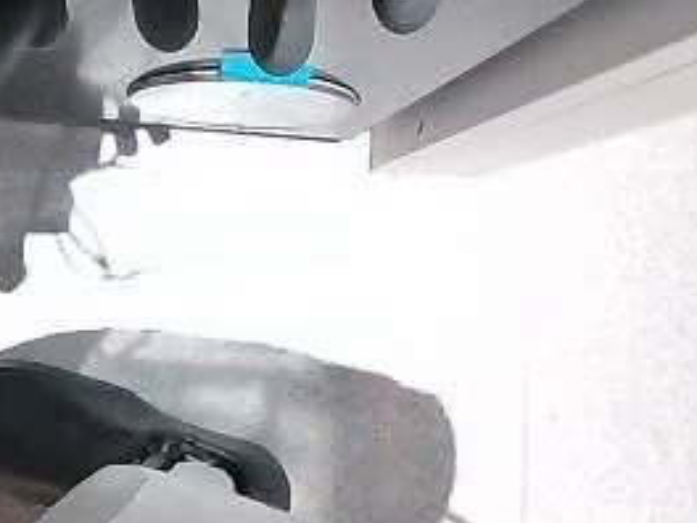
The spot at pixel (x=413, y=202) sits 550 mm from the camera.
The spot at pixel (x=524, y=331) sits 564 mm from the camera.
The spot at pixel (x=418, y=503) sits 530 mm from the camera.
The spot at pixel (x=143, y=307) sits 490 mm from the camera.
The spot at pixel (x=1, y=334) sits 461 mm from the camera.
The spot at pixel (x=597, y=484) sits 568 mm from the camera.
